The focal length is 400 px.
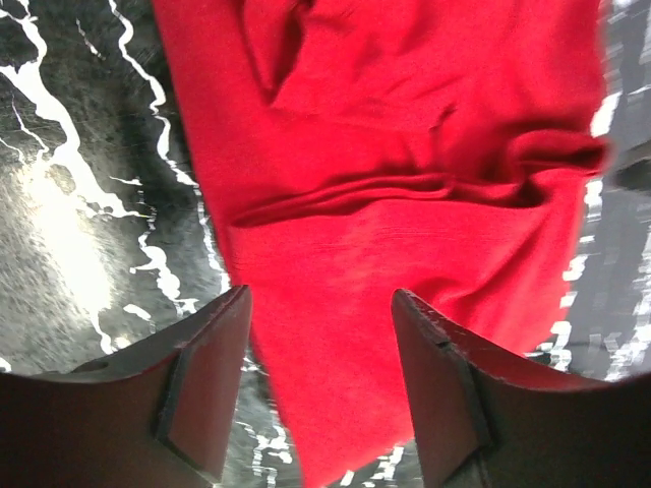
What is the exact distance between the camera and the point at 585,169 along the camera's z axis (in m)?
0.221

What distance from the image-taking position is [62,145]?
15.1cm

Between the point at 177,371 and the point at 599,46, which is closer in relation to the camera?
the point at 177,371

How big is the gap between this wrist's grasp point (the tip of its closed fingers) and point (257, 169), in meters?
0.067

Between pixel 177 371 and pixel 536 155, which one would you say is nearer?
pixel 177 371

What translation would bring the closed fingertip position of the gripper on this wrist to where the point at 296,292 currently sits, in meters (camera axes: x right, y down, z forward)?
(-0.013, 0.003, 0.051)

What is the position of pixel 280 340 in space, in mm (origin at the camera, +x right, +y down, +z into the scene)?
(-24, 48, 205)

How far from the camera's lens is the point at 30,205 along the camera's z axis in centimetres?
15.4

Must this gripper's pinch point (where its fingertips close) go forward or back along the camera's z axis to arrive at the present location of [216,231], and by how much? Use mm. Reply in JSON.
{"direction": "forward", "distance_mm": 34}

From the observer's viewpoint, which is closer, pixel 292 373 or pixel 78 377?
pixel 78 377

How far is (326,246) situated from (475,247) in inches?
3.38

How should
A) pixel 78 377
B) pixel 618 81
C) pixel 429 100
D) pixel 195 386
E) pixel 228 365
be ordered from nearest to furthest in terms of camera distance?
pixel 78 377, pixel 195 386, pixel 228 365, pixel 429 100, pixel 618 81

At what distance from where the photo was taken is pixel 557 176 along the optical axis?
21.9 centimetres

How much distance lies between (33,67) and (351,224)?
138 millimetres

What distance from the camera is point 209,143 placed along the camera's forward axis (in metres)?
0.166

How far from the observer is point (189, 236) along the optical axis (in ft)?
0.606

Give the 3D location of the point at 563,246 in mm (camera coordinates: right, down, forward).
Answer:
(158, -1, 263)

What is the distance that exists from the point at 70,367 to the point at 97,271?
51 mm

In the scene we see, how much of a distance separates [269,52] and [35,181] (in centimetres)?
10.5

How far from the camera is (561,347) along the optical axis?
1.211ft

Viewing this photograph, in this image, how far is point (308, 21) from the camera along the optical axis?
6.00 inches

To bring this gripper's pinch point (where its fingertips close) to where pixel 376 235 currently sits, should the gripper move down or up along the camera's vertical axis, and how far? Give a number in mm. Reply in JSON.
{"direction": "up", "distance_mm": 26}

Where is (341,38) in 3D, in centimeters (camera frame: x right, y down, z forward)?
(0.6, -8.7, 16.4)

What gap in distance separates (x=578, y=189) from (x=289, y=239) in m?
0.184

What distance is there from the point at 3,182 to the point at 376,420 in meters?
0.212

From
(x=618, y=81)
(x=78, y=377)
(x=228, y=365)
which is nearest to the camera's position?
(x=78, y=377)

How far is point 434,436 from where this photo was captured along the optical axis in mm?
94
